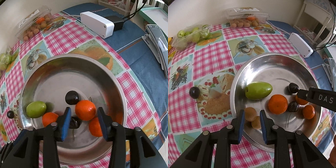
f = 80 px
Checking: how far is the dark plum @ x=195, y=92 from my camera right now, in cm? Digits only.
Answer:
14
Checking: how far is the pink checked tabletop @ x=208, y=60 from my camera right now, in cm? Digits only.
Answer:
20
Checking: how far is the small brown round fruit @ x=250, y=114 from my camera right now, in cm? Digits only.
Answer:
13
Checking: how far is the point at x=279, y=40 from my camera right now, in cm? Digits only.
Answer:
27
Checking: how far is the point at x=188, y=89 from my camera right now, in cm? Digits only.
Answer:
16
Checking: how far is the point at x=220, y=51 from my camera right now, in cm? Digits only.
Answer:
22
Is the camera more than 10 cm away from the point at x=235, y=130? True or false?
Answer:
false
